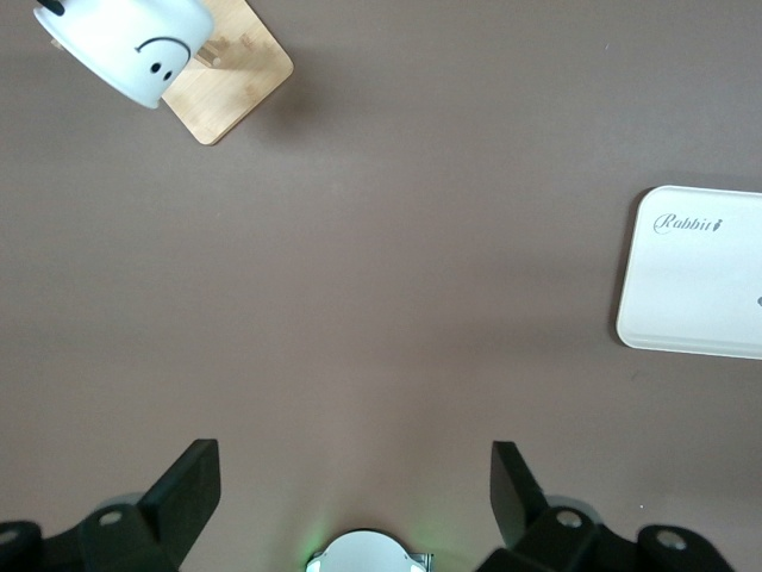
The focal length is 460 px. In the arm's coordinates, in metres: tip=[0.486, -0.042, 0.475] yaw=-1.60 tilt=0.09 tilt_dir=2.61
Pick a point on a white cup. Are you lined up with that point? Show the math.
White cup: at (138, 44)
Spot straight below the gripper: (392, 278)
Gap right in the picture ≈ -0.171 m
Gap up in the picture ≈ 0.211 m
Picture right, in the arm's axes = (cos(yaw), sin(yaw)) = (cos(-1.60), sin(-1.60)) = (-0.029, -1.000)
Picture up, in the arm's axes = (-sin(yaw), cos(yaw)) = (1.000, -0.029)
Move = gap right × picture right + gap up × picture up = -0.171 × (-0.029, -1.000) + 0.211 × (1.000, -0.029) = (0.216, 0.165) m
Target = tip + move = (0.486, -0.042) + (0.216, 0.165) = (0.702, 0.123) m
Length of the move = √(0.216² + 0.165²) = 0.272 m
Lined up (within 0.02 m)? 0.272 ≥ 0.02, so no
